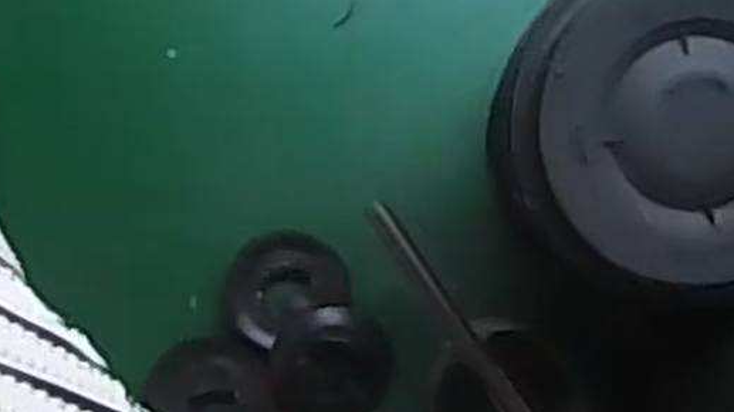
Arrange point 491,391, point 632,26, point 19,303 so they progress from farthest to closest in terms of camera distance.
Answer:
1. point 491,391
2. point 632,26
3. point 19,303

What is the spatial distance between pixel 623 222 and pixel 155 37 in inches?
9.96

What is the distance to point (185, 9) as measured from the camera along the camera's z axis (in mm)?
521

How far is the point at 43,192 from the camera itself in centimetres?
53.0

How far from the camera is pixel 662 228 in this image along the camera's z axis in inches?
15.79

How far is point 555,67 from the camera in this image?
39.6cm

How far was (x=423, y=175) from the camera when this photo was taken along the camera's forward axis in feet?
1.72

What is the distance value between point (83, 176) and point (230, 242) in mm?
81

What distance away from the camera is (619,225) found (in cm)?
40.0

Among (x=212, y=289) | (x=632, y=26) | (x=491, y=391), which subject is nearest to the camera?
(x=632, y=26)

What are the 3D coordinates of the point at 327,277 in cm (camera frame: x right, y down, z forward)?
(-1.9, 3.5, 50.9)

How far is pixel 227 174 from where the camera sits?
1.736ft

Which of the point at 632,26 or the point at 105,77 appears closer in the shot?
the point at 632,26

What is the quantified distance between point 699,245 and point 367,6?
0.21 meters

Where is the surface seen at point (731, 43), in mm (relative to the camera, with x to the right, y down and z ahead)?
(138, -61, 396)

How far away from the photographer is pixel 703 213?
40.1 centimetres

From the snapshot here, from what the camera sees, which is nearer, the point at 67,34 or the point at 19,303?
the point at 19,303

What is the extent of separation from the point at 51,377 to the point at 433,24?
0.33m

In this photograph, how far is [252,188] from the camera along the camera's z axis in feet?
1.74

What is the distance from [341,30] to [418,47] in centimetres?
3.9

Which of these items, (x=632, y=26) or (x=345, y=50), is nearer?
(x=632, y=26)

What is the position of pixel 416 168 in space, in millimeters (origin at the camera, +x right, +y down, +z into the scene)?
(25, -19, 524)

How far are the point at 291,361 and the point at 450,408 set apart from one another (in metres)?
0.08
